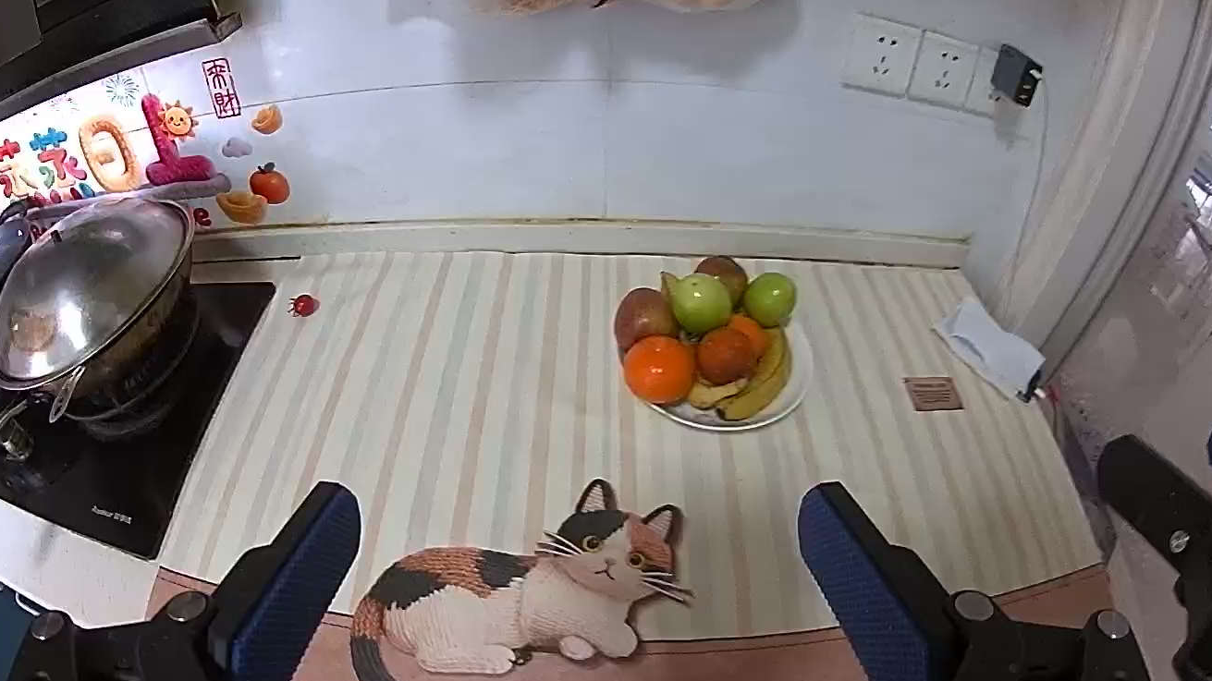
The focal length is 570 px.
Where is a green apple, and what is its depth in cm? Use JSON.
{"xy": [698, 299], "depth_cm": 51.3}
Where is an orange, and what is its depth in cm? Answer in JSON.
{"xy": [656, 366], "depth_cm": 49.4}
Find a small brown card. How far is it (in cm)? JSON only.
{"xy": [929, 391], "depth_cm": 55.8}
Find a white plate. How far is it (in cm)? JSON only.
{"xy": [801, 379], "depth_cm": 54.4}
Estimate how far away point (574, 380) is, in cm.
58.0
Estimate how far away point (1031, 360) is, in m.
0.553
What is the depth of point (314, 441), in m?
0.520
